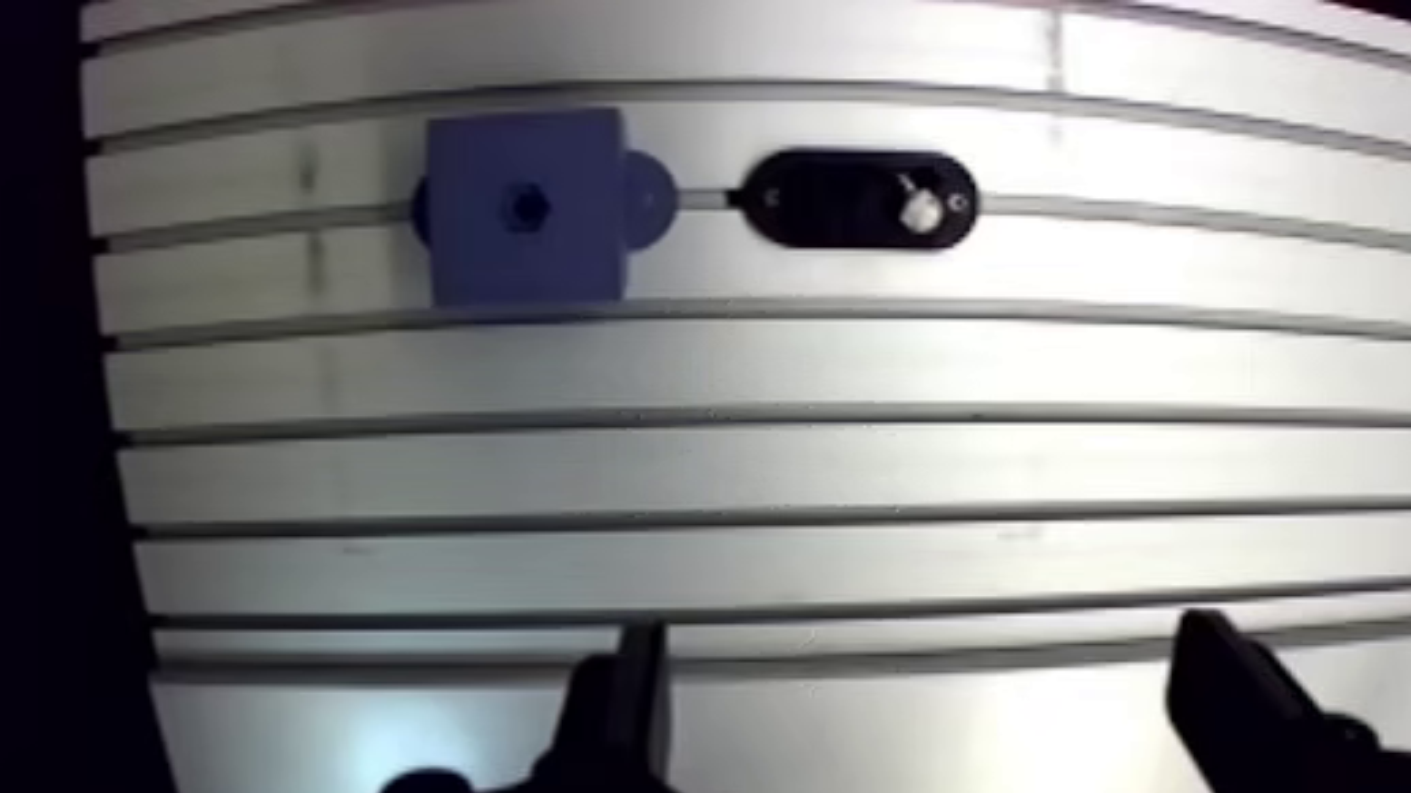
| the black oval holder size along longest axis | 11.2 cm |
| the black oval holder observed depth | 44.3 cm |
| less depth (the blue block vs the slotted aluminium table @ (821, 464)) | the blue block |
